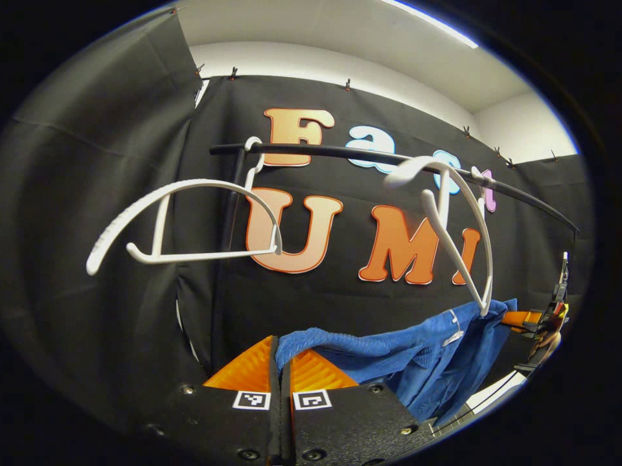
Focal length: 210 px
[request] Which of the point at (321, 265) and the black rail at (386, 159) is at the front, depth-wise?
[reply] the black rail at (386, 159)
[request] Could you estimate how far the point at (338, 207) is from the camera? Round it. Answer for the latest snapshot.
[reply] 71 cm
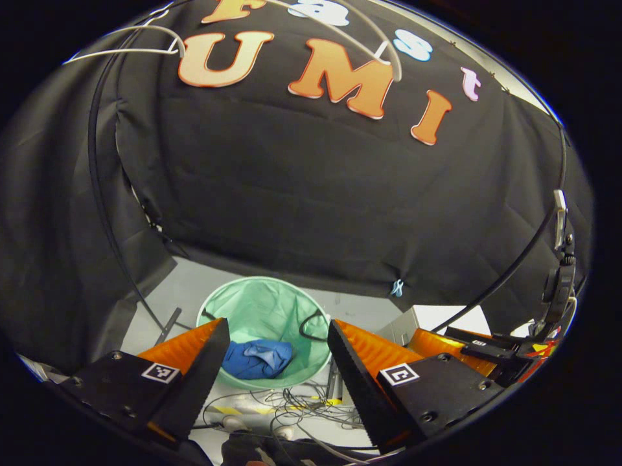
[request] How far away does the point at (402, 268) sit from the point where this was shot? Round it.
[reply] 120 cm
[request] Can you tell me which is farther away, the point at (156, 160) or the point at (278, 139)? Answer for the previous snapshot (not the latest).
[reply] the point at (278, 139)
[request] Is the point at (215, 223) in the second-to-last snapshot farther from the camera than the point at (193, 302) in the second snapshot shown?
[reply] nope
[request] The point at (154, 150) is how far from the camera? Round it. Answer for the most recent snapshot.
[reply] 61 cm
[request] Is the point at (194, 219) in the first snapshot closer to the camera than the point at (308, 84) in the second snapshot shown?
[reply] nope
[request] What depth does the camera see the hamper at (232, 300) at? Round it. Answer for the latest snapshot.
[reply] 61 cm
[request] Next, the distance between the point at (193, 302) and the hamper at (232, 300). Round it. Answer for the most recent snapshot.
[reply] 45 cm
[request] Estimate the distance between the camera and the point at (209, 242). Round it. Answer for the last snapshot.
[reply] 102 cm
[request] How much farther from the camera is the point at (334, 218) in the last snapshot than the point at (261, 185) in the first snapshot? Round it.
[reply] 26 cm
